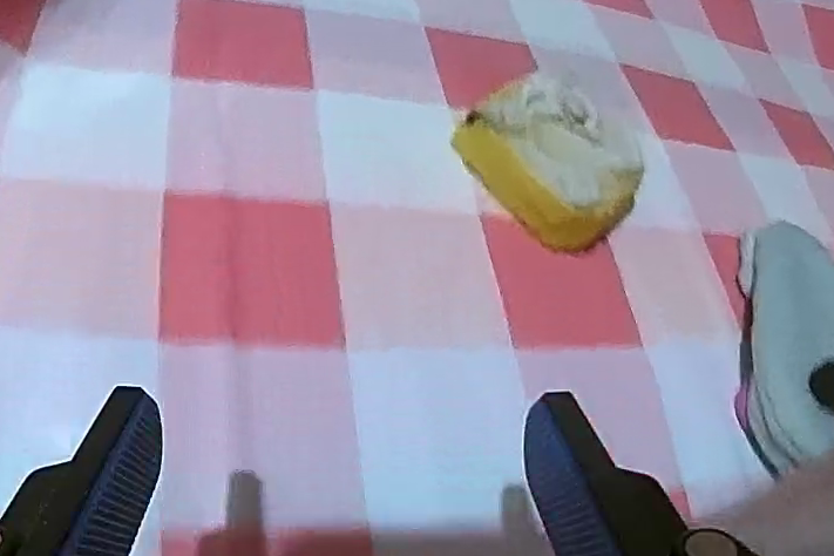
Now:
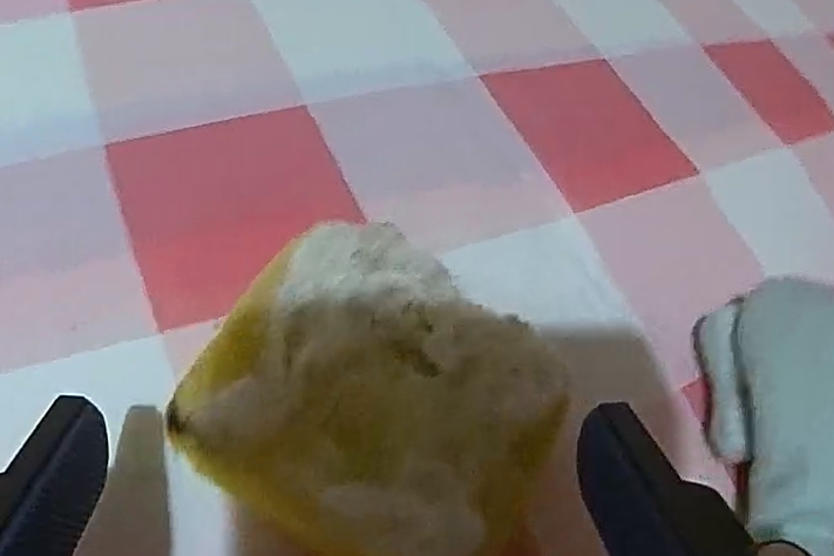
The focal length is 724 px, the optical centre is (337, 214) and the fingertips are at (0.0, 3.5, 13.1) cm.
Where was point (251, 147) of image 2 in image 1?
[499, 54]
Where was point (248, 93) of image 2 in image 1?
[498, 29]
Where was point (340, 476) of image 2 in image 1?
[542, 154]
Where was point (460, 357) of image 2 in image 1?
[605, 137]
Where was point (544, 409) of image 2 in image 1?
[634, 165]
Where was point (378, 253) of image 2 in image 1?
[570, 83]
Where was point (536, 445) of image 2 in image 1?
[632, 183]
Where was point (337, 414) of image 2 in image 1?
[542, 135]
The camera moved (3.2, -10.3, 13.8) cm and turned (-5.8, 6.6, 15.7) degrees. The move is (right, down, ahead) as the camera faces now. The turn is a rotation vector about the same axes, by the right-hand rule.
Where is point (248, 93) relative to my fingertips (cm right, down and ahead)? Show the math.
Same point in image 1: (498, 29)
Lens distortion: too large to triangulate
Estimated depth ≈ 19.2 cm
Right of the camera = (x - centre x) * depth / focal length = (248 - 337) * 19.2 / 724 = -2.4 cm
Down from the camera = (y - centre y) * depth / focal length = (93 - 214) * 19.2 / 724 = -3.2 cm
From the fingertips = (right, down, depth) - fingertips = (-2.4, -3.2, 19.2) - (0.0, 3.5, 13.1) = (-2.4, -6.7, 6.1) cm
Between the fingers? no
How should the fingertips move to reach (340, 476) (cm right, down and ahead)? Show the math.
Same point in image 1: (542, 154)
Lens distortion: small
Without the rotation = (542, 154) rotated by (5.8, -6.6, -15.7) degrees = (425, 41)
Parallax in y = 41 - 476 = -435 px
Pixels from centre = 41 - 214 = -173 px
Depth = (focal length * move down - pixels from centre * move ahead) / parallax = (724 * (-10.3) - (-173) * 13.8) / (-435) = (-7457.2 - (-2387.4)) / (-435) = -5069.8 / (-435) = 11.7 cm
Right of the camera ≈ 0.1 cm
Down from the camera ≈ 4.4 cm
From the fingertips = (right, down, depth) - fingertips = (0.1, 4.4, 11.7) - (0.0, 3.5, 13.1) = (0.1, 0.9, -1.4) cm
Between the fingers? yes
